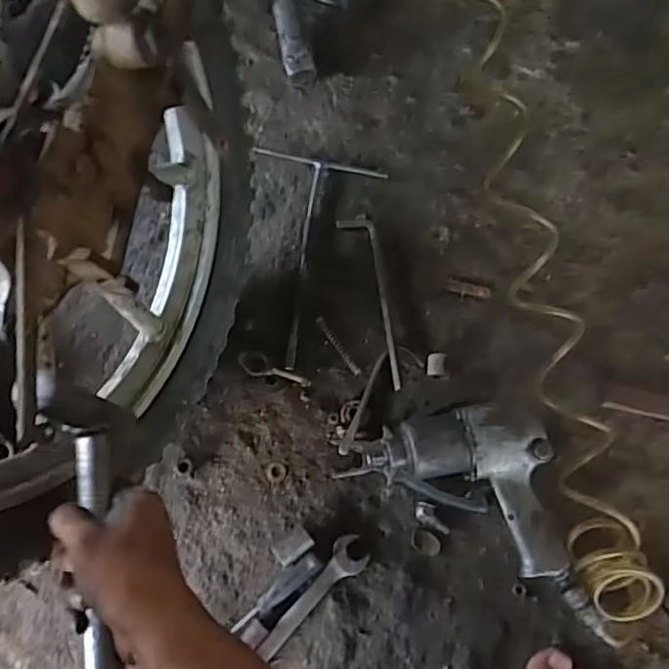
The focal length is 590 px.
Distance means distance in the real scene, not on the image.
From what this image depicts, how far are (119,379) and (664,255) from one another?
0.686 meters

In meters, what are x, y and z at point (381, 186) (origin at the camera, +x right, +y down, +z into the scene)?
(0.063, -0.195, 0.779)

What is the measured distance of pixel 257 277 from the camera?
0.729 meters

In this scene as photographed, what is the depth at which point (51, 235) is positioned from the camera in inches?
13.08

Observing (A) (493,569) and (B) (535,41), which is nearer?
(A) (493,569)

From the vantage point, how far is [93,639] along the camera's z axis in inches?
15.57

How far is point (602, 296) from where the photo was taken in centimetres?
74.2

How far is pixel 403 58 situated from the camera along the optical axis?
2.909 ft

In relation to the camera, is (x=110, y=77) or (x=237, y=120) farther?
(x=237, y=120)

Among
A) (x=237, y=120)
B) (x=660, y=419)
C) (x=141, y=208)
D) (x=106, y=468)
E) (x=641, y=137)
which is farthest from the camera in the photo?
(x=641, y=137)

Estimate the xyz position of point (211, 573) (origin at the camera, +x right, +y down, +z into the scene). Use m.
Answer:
(-0.127, 0.247, 0.611)

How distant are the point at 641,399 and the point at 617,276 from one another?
0.535 feet

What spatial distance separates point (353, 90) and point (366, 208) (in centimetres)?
20.4

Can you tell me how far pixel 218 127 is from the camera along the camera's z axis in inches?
23.07

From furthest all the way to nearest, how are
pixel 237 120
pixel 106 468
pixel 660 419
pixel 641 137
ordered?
pixel 641 137, pixel 660 419, pixel 237 120, pixel 106 468

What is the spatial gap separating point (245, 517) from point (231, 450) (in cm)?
7.4

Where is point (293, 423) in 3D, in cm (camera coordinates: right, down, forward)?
(-4.6, 10.1, 66.6)

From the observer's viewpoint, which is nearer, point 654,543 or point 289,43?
point 654,543

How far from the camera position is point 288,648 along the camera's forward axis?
588 millimetres

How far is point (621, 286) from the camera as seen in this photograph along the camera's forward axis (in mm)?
746

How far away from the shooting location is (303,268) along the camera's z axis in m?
0.728

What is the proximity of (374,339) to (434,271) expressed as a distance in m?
0.126

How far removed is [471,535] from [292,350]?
28.2 cm
